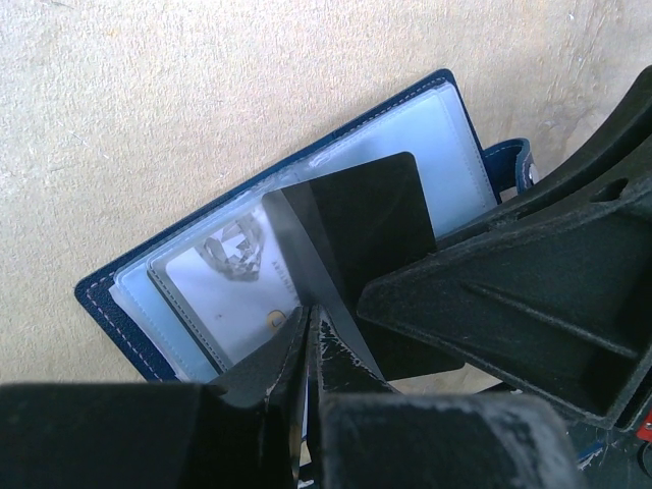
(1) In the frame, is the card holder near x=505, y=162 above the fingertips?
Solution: yes
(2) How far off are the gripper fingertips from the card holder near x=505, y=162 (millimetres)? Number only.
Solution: 107
